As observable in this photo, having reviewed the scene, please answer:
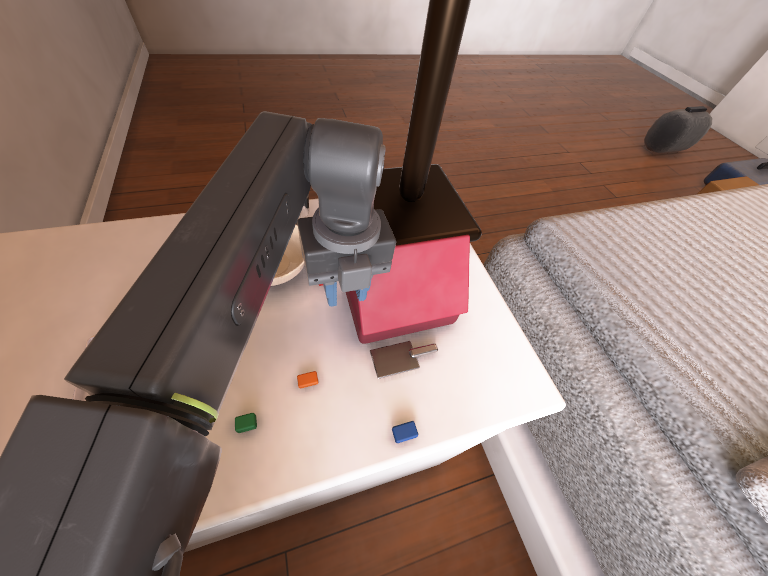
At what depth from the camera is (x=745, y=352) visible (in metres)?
0.693

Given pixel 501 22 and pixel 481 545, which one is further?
pixel 501 22

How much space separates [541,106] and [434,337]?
329.7cm

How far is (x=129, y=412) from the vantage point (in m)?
0.106

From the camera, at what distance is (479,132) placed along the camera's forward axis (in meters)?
2.554

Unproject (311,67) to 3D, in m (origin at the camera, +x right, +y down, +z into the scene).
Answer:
(-0.678, -2.062, 2.952)

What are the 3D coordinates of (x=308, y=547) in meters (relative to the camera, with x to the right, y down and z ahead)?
(-0.231, 0.795, 0.967)

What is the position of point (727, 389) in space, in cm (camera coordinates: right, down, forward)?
(69.2, 20.5, 63.6)

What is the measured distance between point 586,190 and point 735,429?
2.044 m

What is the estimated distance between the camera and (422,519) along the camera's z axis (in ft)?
3.398

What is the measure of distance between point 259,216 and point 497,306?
51.4cm

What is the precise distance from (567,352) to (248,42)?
143.87 inches

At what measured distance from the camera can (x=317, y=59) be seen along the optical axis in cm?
307.0

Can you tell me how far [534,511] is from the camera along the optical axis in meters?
0.883

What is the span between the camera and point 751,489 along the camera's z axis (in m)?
0.519

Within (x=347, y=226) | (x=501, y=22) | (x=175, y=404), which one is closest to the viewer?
(x=175, y=404)

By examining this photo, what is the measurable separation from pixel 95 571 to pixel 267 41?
3.856 m

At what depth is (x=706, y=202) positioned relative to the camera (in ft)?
3.354

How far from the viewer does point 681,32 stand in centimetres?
346.9

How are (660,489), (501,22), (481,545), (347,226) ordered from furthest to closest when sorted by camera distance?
(501,22), (481,545), (660,489), (347,226)

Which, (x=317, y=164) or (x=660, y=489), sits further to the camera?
(x=660, y=489)

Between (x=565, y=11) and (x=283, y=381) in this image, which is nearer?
(x=283, y=381)

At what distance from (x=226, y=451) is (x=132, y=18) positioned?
372.6cm
